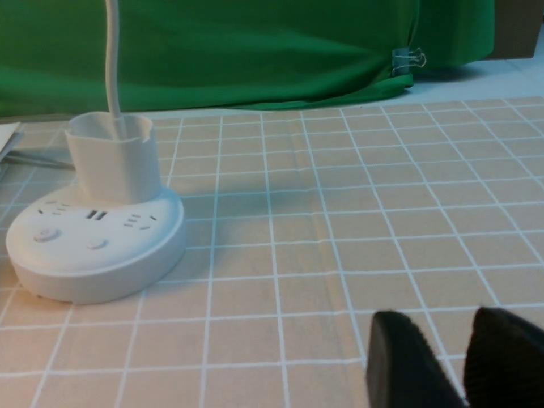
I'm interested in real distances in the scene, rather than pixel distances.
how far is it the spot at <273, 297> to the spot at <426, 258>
Straight line: 4.8 in.
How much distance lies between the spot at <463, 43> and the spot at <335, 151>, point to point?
About 10.3 in.
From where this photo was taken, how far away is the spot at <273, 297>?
It's roughly 14.0 in from the lens.
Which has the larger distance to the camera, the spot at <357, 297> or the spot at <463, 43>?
It's the spot at <463, 43>.
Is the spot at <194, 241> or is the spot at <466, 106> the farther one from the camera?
The more distant is the spot at <466, 106>.
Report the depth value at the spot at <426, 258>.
About 15.4 in.
